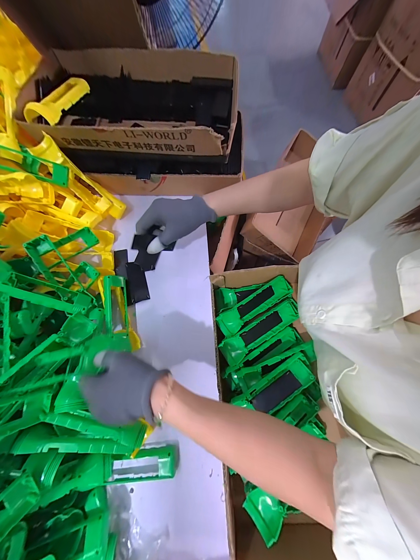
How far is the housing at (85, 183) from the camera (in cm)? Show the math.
Edge pixels: (38, 143), (120, 218)
Actual span ~ 24.3 cm
Span in the image = sqrt((120 - 38)**2 + (218 - 143)**2) = 111 px
Focal length ~ 190 px
Depth = focal length * actual span / span in the image = 190 * 24.3 / 111 = 41.6 cm
